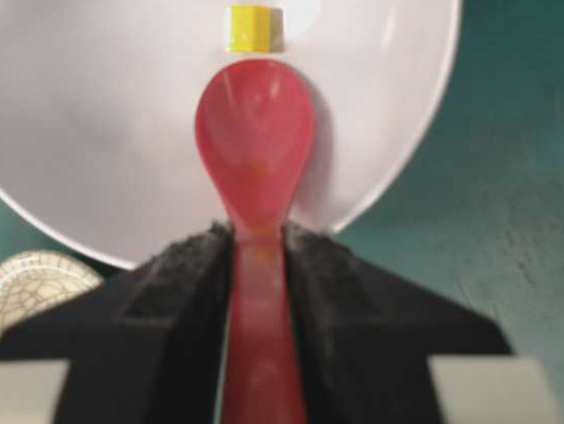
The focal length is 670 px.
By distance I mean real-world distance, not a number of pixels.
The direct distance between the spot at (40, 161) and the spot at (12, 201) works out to 0.7 inches.
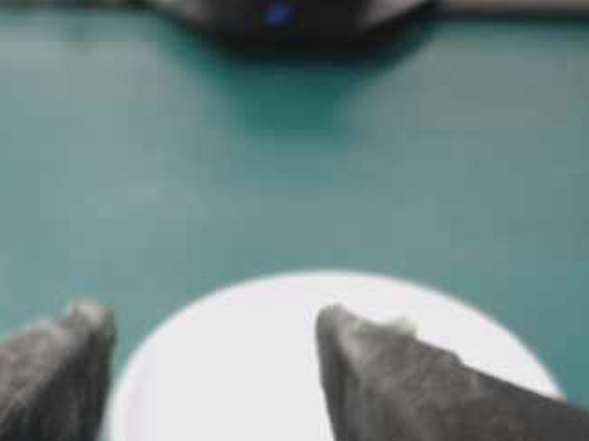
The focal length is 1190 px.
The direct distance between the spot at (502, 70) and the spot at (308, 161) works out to 6.6 inches.
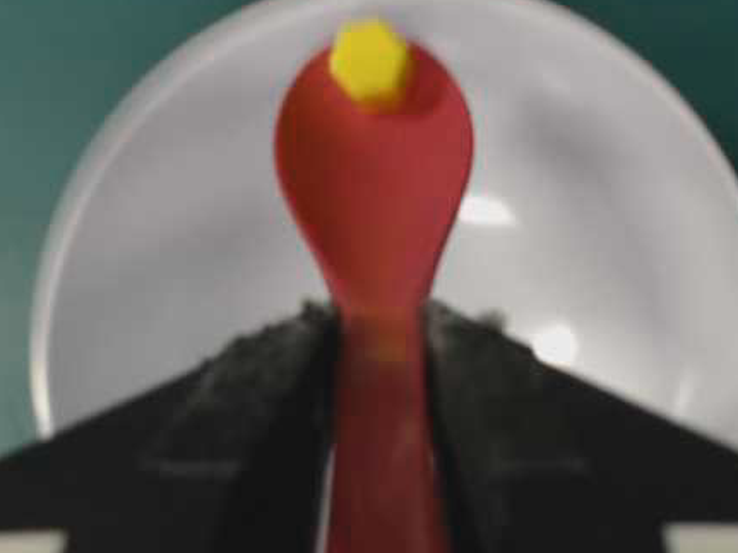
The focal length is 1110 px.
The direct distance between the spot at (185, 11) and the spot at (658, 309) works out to 6.3 inches.
